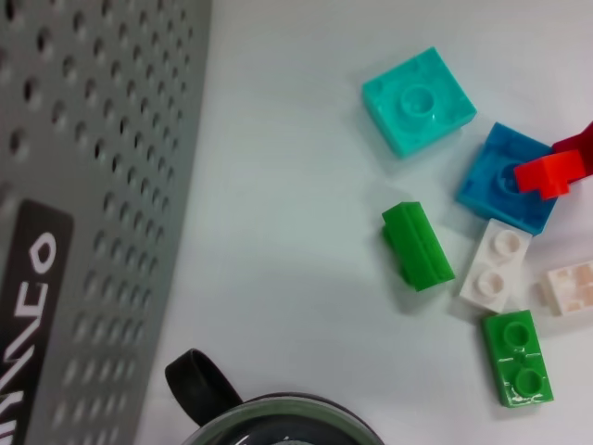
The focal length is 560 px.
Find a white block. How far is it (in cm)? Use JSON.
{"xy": [493, 273], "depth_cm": 20.0}
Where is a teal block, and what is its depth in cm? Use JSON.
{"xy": [417, 102], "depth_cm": 21.7}
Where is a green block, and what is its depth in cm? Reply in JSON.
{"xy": [510, 333], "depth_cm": 19.5}
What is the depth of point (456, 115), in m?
0.21
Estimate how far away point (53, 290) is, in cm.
11.9
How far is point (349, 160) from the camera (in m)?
0.22
